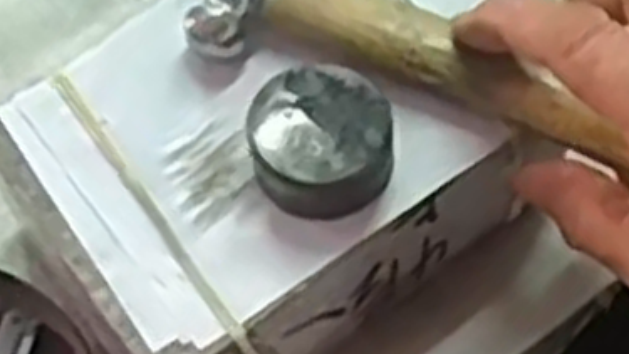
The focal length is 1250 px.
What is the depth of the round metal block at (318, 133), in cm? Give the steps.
Edges: (316, 65), (316, 220)
Physical size ≈ 4.1 cm
Apparent size = 220 - 65 = 155 px
Distance = focal length * physical size / apparent size = 1250 * 4.1 / 155 = 33.1 cm
